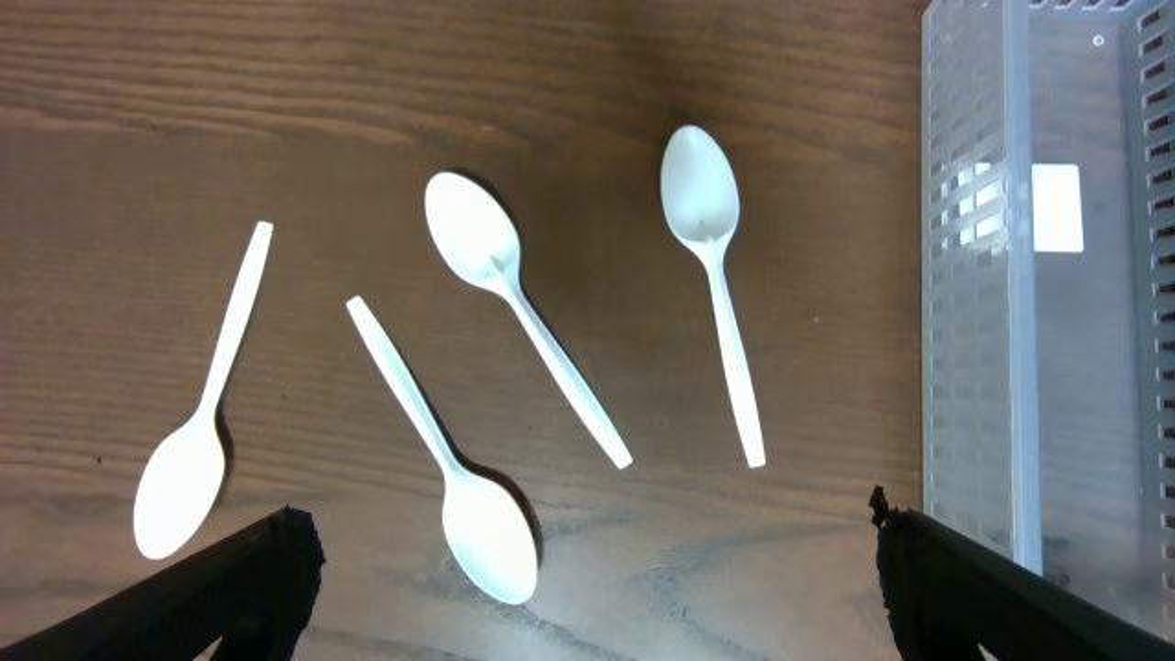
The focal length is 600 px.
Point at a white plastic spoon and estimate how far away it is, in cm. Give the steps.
Location: (700, 191)
Edge pixels: (685, 126), (753, 467)
Apparent span = sqrt((753 - 685)^2 + (467 - 126)^2) = 348 px
Physical span: about 17.1 cm
Depth = focal length * physical span / apparent span = 600 * 17.1 / 348 = 29.5 cm
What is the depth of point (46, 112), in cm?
31.8
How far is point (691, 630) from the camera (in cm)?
28.5
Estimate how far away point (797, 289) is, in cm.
30.0
